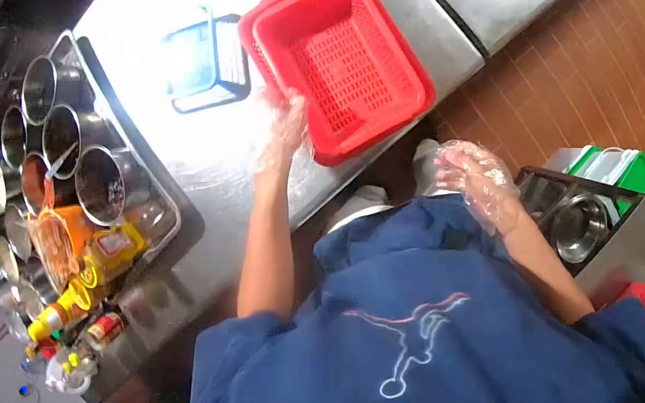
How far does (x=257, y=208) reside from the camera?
45.2 centimetres

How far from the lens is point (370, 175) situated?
4.313 feet

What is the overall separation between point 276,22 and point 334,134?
0.726 ft

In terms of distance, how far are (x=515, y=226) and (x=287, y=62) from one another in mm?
461

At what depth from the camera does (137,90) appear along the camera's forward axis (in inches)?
25.29

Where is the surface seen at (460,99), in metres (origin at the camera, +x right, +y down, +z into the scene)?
(0.608, -0.450, 1.348)

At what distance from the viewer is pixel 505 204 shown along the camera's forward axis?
1.336 ft

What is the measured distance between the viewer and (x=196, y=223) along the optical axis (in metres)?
0.692

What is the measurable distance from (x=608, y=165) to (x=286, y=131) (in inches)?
48.13

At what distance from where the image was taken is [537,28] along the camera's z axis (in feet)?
4.162

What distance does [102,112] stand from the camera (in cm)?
64.7

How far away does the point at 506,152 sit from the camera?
136.2 cm

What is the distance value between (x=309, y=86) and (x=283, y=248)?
0.288 m

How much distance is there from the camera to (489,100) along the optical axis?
1366 mm

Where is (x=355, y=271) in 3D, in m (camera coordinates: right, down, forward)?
(0.037, 0.083, 0.392)

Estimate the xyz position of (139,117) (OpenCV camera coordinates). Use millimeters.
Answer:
(-427, -172, 665)
